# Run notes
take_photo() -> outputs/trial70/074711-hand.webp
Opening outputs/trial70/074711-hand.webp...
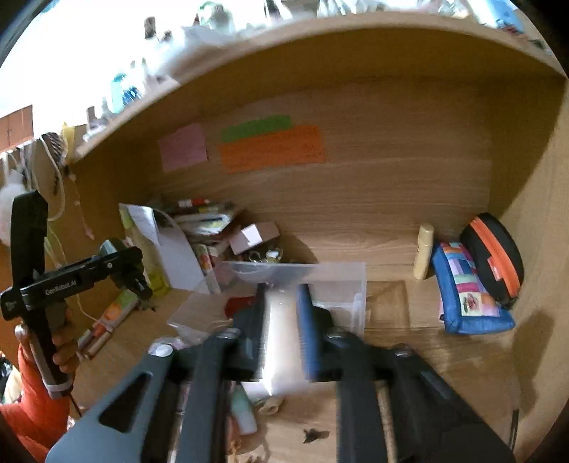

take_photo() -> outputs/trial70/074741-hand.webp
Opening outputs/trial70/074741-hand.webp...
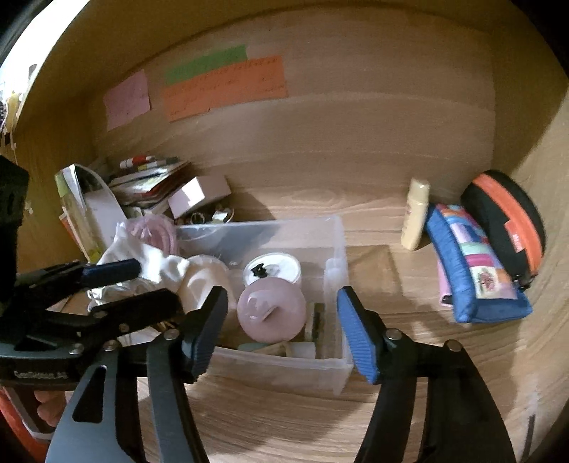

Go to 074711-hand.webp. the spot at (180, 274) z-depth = 441 millimetres
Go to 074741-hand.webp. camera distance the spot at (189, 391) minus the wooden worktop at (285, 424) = 28 millimetres
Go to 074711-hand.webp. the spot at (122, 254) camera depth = 171 millimetres
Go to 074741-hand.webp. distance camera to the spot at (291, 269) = 241 millimetres
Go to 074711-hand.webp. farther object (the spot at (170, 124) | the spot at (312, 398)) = the spot at (170, 124)
